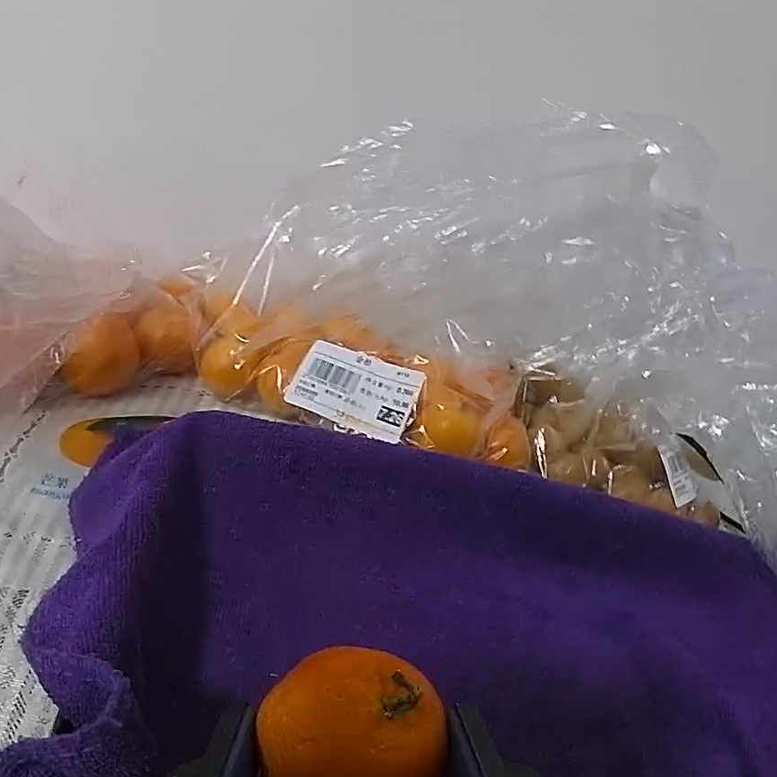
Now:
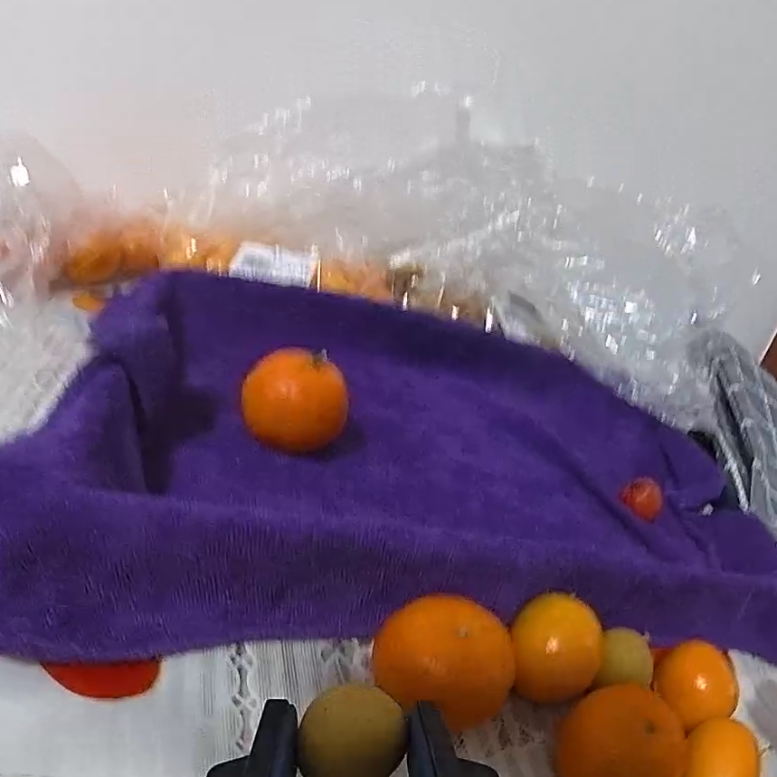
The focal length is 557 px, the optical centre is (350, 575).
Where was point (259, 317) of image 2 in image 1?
[329, 508]
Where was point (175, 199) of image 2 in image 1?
[220, 265]
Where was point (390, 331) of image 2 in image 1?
[528, 524]
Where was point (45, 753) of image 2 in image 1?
out of view
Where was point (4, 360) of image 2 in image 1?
out of view
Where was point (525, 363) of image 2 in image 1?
[699, 560]
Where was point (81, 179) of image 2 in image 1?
[104, 227]
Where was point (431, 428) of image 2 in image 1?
[578, 725]
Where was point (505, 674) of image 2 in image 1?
out of view
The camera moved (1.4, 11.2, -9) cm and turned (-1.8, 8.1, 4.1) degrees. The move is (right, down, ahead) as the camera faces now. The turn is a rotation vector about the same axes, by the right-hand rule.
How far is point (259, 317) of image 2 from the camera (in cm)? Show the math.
In image 1: (329, 508)
Lens distortion: too large to triangulate
Depth ≈ 27.7 cm
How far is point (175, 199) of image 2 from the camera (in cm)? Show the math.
In image 1: (220, 265)
Lens distortion: too large to triangulate
Depth ≈ 32.5 cm
